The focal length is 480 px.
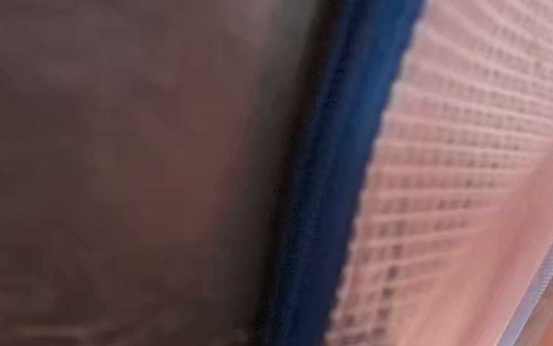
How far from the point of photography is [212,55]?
0.04m

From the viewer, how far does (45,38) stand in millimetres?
33

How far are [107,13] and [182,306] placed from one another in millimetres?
30

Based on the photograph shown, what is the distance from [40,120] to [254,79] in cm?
2.1

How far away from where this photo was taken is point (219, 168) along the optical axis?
4.9 cm

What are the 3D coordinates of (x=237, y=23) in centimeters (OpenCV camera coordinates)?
(-0.3, -1.2, 4.5)

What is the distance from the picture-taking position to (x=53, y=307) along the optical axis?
40 mm

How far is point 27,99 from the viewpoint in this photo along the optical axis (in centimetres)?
3.3

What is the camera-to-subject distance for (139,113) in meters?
0.04

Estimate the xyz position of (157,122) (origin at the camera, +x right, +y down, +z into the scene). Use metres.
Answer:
(-0.010, -0.004, 0.042)

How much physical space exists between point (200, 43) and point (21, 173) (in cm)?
1.8

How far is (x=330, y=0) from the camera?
0.05 metres

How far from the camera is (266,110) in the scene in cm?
5.1

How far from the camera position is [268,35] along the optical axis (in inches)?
1.89

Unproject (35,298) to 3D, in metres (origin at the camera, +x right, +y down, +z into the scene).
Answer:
(-0.020, 0.010, 0.038)
